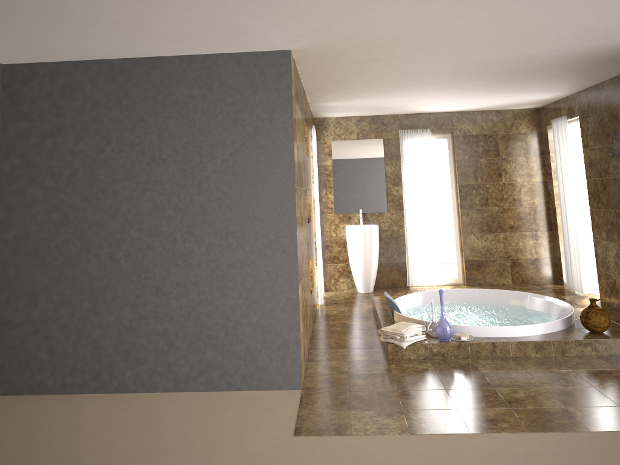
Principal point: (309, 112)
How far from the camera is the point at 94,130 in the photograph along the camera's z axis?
4.09 m

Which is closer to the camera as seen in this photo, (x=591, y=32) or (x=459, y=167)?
(x=591, y=32)

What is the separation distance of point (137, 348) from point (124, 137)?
5.14ft

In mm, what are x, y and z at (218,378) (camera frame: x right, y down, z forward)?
(-656, 1920, 3769)

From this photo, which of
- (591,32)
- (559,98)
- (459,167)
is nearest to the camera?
(591,32)

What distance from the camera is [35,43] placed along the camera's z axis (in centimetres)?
371

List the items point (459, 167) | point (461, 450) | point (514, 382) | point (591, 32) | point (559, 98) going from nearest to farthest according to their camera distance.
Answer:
1. point (461, 450)
2. point (514, 382)
3. point (591, 32)
4. point (559, 98)
5. point (459, 167)

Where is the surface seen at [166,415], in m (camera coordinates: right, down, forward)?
(-0.92, 1.96, 3.37)

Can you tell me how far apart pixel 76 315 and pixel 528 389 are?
3263mm

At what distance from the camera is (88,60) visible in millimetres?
4186

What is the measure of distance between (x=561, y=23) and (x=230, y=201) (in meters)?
2.72

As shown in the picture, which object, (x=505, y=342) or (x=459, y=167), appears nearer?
(x=505, y=342)

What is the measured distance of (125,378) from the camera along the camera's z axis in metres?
3.80

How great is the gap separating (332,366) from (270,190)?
1.54 meters

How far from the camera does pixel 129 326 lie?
12.7 feet

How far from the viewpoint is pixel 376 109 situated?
728 cm

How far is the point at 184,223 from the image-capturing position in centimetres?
395

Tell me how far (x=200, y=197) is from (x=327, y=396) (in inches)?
65.2

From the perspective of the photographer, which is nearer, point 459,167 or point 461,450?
point 461,450

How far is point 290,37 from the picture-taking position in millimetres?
3797

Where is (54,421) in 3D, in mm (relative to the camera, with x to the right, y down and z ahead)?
(-1640, 1981, 3355)

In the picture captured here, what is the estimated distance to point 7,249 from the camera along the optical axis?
3991mm

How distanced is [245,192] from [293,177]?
0.38 metres
